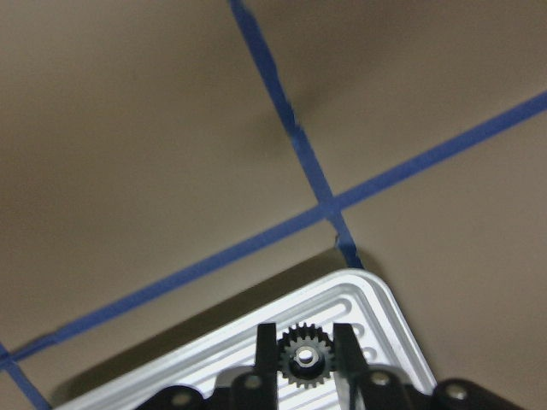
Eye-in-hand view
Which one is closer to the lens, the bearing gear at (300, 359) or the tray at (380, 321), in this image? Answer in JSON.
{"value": "bearing gear"}
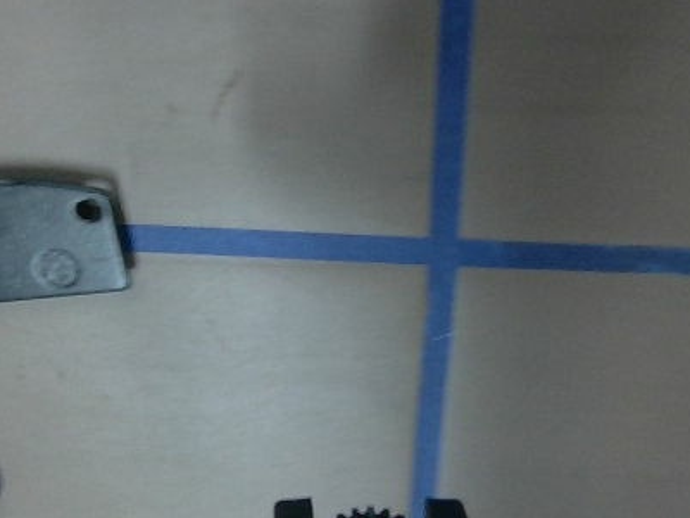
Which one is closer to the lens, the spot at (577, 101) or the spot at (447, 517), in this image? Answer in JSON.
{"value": "spot at (447, 517)"}
